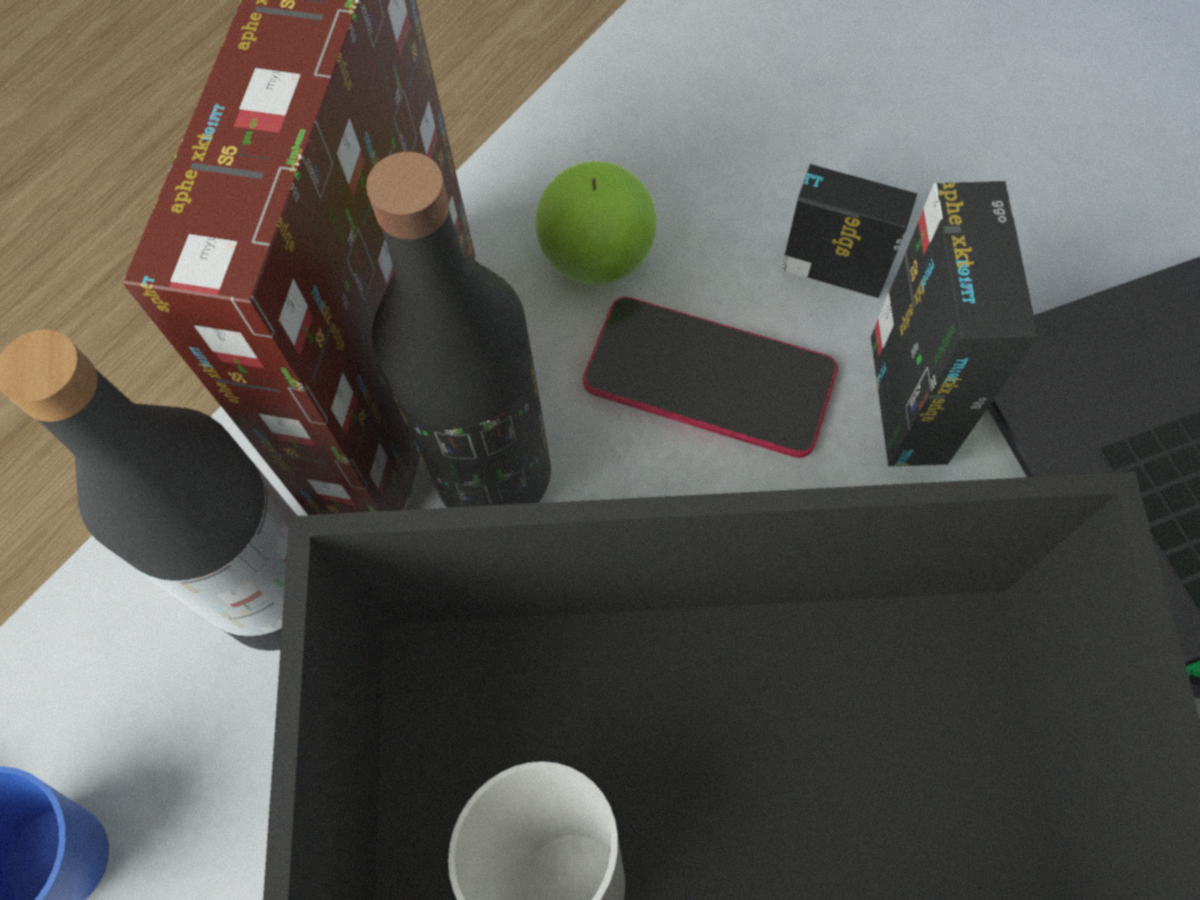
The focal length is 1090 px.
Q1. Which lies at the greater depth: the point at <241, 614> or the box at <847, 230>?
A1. box at <847, 230>

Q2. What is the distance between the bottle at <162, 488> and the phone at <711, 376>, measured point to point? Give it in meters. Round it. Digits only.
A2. 0.37

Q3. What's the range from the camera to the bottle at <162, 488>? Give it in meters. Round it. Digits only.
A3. 0.47

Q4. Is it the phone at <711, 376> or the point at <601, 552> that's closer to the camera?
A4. point at <601, 552>

